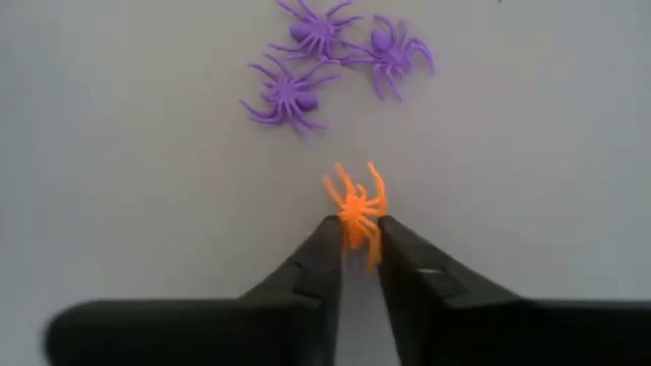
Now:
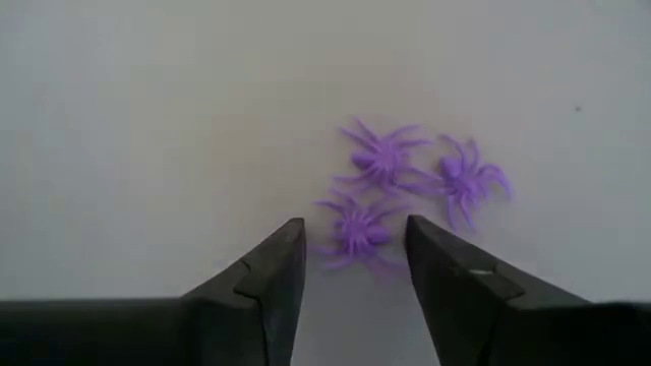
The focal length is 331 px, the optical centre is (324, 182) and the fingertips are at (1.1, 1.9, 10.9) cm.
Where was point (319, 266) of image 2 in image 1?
[251, 121]
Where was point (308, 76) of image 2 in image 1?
out of view
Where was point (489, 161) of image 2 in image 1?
[415, 34]
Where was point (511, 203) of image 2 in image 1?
[434, 78]
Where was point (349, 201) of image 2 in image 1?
[282, 68]
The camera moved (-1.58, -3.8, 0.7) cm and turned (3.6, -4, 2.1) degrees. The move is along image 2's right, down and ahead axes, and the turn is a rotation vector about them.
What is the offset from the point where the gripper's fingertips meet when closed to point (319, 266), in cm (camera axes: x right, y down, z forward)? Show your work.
Same point in image 1: (251, 121)
Lens distortion: small
Corrected for the turn = (251, 121) rotated by (-3.6, 4, -2.1) degrees = (274, 145)
Shift in y = 145 − 266 = -121 px
Pixels from centre = 145 − 182 = -37 px
Depth = (focal length × move down − pixels from centre × move ahead) ÷ shift = (331 × (-3.8) − (-37) × 0.7) ÷ (-121) = (-1257.8 − (-25.9)) ÷ (-121) = -1231.9 ÷ (-121) = 10.2 cm
Right of the camera = (x − centre x) × depth ÷ focal length = (319 − 324) × 10.2 ÷ 331 = -0.2 cm
Down from the camera = (y − centre y) × depth ÷ focal length = (266 − 182) × 10.2 ÷ 331 = 2.6 cm
Offset = (right, down, depth) − fingertips = (-0.2, 2.6, 10.2) − (1.1, 1.9, 10.9) = (-1.3, 0.7, -0.7) cm
Between the fingers? yes
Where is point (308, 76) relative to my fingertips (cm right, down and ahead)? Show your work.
Same point in image 1: out of view, so can't triangulate
Depth by eye ≈ 12.1 cm
Right of the camera = (x − centre x) × depth ÷ focal length = (308 − 324) × 12.1 ÷ 331 = -0.6 cm
Down from the camera = (y − centre y) × depth ÷ focal length = (76 − 182) × 12.1 ÷ 331 = -3.9 cm
Offset = (right, down, depth) − fingertips = (-0.6, -3.9, 12.1) − (1.1, 1.9, 10.9) = (-1.7, -5.8, 1.2) cm
Between the fingers? no
